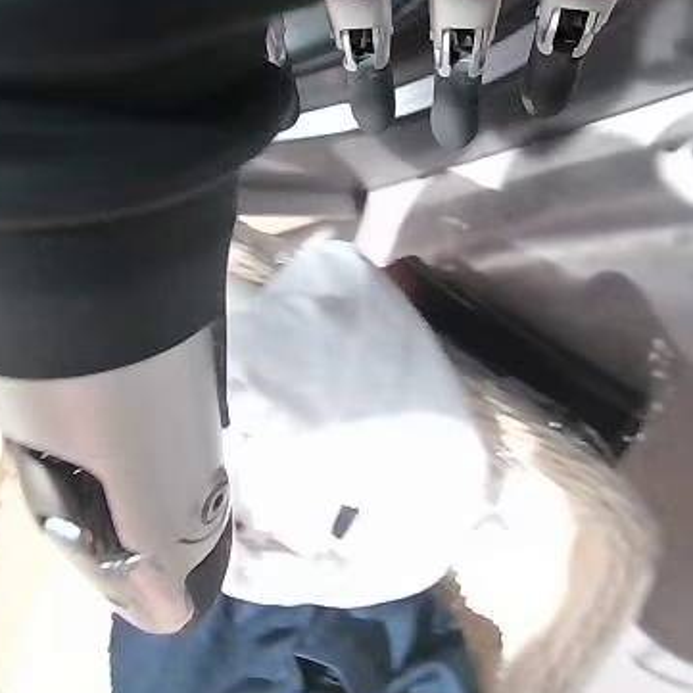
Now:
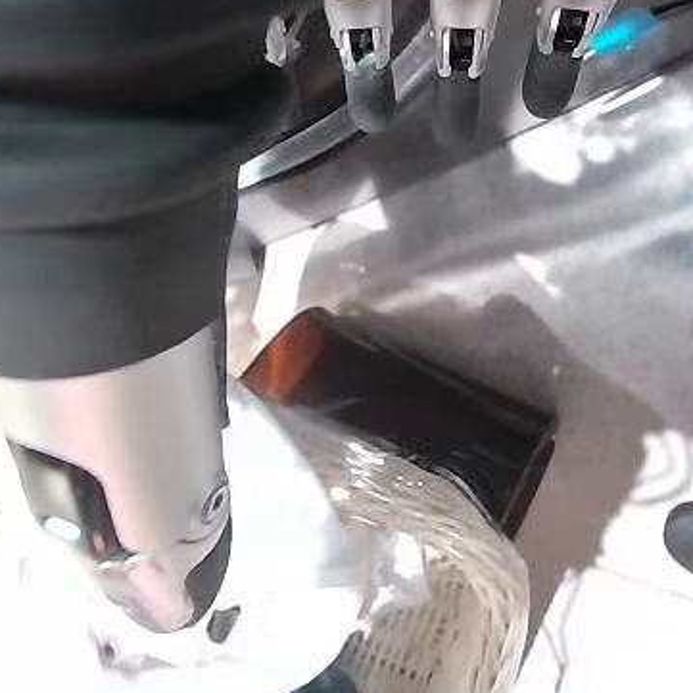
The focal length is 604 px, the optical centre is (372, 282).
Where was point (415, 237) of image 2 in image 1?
[524, 198]
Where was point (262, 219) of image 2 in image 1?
[367, 164]
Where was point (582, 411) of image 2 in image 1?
[678, 396]
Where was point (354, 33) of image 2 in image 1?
on the gripper
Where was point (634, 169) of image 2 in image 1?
out of view
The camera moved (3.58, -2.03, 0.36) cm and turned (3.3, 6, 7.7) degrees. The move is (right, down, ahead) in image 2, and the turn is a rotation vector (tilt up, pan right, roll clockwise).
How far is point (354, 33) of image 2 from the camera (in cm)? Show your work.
In image 1: it moves with the camera, so can't triangulate
Depth ≈ 14.9 cm
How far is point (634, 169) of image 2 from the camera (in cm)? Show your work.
In image 1: out of view, so can't triangulate
Depth ≈ 55.0 cm
